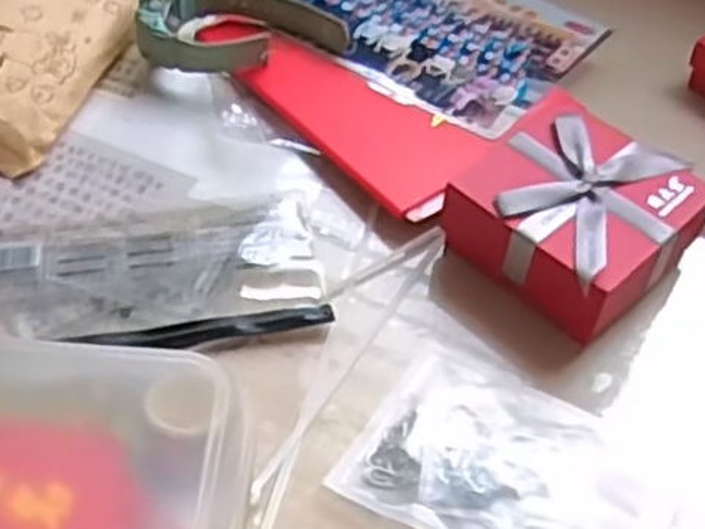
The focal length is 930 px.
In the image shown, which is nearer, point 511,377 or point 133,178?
point 511,377

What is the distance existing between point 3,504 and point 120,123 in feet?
0.86

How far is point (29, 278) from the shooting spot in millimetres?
430

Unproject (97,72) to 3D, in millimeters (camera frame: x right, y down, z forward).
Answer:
(-143, -108, 525)

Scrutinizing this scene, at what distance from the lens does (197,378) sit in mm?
322

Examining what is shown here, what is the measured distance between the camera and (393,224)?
0.47 metres

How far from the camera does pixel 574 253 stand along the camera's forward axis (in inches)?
15.86

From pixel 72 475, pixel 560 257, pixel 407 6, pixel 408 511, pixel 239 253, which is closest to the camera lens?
pixel 72 475

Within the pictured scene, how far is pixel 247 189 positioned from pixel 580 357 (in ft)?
0.61

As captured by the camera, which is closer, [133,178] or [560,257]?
[560,257]

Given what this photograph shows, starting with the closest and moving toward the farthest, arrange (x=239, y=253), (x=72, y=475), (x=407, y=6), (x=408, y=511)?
1. (x=72, y=475)
2. (x=408, y=511)
3. (x=239, y=253)
4. (x=407, y=6)

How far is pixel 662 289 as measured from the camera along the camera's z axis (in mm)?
445

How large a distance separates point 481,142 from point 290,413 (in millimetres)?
178

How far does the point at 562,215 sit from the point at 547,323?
0.173ft

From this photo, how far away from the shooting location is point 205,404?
316mm

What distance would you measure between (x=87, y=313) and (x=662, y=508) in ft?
0.85

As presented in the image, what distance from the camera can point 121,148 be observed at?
1.649ft

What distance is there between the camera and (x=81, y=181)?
0.48 metres

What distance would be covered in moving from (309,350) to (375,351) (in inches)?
1.16

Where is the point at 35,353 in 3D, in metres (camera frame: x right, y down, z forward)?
(-0.111, 0.031, 0.327)

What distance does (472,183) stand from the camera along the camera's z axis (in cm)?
43.5

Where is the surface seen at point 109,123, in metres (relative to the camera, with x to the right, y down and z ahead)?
(-0.134, -0.078, 0.515)

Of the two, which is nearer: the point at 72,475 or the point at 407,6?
the point at 72,475
